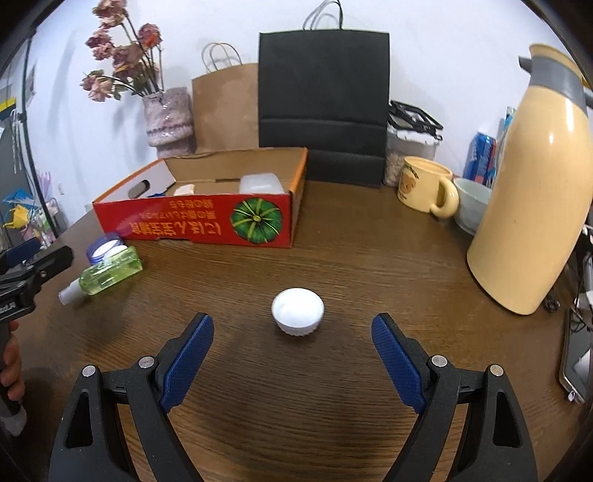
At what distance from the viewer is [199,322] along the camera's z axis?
0.10m

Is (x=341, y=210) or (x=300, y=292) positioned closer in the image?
(x=300, y=292)

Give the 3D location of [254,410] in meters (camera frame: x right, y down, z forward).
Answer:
(-0.026, 0.107, 0.124)

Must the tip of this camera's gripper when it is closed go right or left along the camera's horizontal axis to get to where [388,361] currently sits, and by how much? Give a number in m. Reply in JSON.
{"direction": "right", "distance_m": 0.041}

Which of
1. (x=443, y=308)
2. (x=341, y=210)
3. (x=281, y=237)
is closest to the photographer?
(x=443, y=308)

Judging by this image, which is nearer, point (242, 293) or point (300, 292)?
point (300, 292)

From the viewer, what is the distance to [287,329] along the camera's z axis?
167 mm

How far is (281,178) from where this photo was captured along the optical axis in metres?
0.43

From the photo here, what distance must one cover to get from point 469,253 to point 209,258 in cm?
33.1

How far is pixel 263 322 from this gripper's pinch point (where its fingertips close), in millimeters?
66

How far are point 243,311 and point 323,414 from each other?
11.0 cm

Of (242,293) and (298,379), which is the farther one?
(242,293)

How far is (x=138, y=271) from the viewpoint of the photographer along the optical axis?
0.23 meters

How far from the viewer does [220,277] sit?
8.95 inches

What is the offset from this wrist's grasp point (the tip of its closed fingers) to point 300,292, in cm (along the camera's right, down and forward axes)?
(0.5, -0.3, 6.0)

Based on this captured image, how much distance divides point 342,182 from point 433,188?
180 mm

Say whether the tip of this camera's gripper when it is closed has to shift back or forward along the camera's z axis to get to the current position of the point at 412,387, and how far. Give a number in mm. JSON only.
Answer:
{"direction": "back", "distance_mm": 68}

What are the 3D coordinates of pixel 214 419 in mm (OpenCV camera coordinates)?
(-53, 113, 116)

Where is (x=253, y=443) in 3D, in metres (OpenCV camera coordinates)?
(-0.025, 0.122, 0.105)

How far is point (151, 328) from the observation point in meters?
0.17

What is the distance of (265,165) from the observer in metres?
0.42

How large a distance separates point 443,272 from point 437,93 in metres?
0.43

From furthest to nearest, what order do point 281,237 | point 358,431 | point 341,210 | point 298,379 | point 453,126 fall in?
point 453,126
point 341,210
point 281,237
point 298,379
point 358,431

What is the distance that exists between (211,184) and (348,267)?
34.0 cm

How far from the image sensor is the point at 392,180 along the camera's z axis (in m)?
0.41

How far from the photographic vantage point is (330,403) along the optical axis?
0.13 metres

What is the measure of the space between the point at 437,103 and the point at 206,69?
22.75 inches
